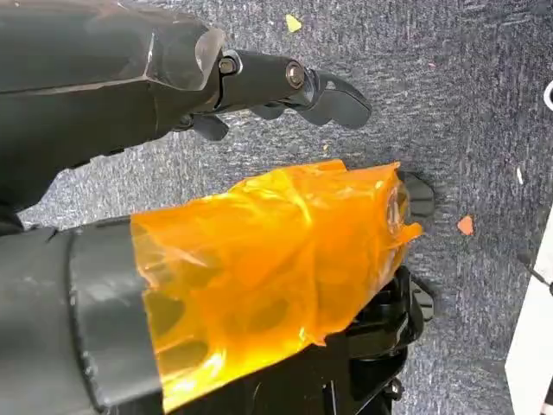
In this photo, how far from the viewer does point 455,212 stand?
623 mm

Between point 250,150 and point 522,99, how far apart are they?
1.566ft

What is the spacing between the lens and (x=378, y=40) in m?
0.62

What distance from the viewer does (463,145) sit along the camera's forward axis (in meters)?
0.60

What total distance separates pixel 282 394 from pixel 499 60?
57.5 cm

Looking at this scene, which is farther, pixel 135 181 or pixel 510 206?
pixel 135 181

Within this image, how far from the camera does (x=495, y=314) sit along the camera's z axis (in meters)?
0.63

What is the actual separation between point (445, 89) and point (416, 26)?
11.0 cm

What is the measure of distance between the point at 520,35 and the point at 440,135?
16.8 centimetres

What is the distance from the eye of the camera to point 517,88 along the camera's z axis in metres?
0.55

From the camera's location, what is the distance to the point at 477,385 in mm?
675

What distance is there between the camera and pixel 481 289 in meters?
0.63

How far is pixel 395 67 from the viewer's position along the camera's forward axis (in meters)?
0.62

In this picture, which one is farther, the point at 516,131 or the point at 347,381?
the point at 516,131

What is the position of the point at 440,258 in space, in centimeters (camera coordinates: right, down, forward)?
(28.2, 8.9, 65.2)

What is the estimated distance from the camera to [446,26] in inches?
22.62

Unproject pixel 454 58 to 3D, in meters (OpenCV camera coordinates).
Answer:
(0.271, -0.228, 0.578)

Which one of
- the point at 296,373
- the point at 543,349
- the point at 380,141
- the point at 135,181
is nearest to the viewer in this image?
the point at 296,373

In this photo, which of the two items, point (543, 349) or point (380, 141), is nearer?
point (543, 349)

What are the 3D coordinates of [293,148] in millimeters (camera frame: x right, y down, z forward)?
(32, -116, 739)

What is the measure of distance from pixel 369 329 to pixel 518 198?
47.6 centimetres

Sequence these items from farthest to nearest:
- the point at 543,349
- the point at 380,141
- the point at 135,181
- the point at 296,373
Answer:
the point at 135,181 > the point at 380,141 > the point at 543,349 > the point at 296,373

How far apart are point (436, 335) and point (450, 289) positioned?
0.315 ft
